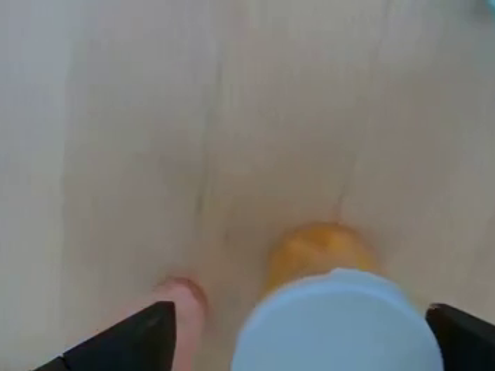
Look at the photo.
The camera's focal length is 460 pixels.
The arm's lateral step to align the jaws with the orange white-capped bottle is 0.005 m right.
